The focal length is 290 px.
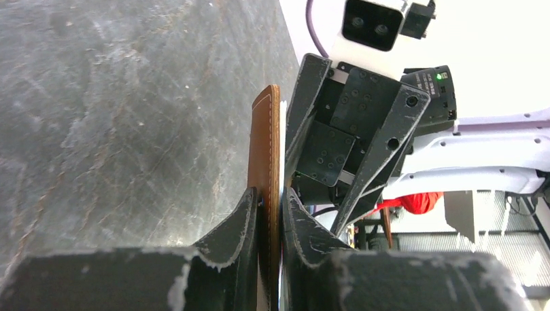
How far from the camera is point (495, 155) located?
0.346 metres

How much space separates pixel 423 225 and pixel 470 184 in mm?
4071

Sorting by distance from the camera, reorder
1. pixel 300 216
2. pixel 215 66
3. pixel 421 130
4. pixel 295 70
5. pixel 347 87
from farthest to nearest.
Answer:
pixel 295 70, pixel 215 66, pixel 421 130, pixel 347 87, pixel 300 216

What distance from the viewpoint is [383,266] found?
0.107 ft

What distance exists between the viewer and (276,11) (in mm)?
552

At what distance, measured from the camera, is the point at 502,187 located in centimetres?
39.3

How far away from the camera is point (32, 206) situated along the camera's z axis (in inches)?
5.91

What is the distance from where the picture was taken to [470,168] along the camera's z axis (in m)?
0.390

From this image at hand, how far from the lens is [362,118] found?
233mm

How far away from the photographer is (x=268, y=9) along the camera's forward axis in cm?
51.1

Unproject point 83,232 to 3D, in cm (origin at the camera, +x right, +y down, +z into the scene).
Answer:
(-11.3, 4.6, 17.2)

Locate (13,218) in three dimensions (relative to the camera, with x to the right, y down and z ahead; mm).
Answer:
(-128, 31, 142)

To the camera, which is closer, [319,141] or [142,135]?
[142,135]

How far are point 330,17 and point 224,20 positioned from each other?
1.060 feet

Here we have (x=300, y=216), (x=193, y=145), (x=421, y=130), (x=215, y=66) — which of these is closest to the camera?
(x=300, y=216)

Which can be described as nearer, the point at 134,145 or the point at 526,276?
the point at 134,145

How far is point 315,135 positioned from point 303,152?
0.018 m

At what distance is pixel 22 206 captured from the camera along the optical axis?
0.478 feet

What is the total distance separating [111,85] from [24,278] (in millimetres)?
200

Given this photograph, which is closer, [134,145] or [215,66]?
[134,145]

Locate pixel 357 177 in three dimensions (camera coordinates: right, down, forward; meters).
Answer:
(0.056, 0.015, 0.199)

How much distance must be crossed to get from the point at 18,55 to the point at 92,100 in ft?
0.139

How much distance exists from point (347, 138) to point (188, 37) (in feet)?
0.605
